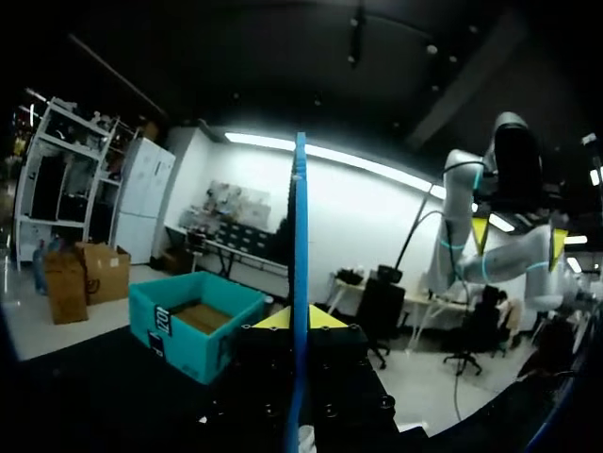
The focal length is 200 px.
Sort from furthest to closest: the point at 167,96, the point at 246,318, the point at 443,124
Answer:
the point at 167,96
the point at 443,124
the point at 246,318

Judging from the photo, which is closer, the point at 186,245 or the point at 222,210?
the point at 186,245

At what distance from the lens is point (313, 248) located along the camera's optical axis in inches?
121.01

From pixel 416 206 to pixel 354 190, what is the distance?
1.134 metres

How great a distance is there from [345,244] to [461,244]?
2.652 meters

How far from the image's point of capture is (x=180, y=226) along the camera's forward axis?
10.490ft

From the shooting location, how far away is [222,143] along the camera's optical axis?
346.4cm

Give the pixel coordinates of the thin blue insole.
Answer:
[299, 235]

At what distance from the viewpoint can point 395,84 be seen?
1.783 meters

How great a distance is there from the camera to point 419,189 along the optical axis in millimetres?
2992

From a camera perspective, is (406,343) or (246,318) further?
(406,343)

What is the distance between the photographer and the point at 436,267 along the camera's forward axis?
47.4 centimetres

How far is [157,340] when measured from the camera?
1.102ft

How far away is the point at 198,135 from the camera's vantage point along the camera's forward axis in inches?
116.50

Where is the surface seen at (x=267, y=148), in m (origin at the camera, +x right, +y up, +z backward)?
(-0.651, 1.508, -3.329)

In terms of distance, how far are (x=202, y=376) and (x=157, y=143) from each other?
4148 millimetres

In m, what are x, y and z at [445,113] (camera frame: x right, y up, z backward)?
(1.642, 1.372, -1.555)

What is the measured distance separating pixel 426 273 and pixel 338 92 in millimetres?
3170
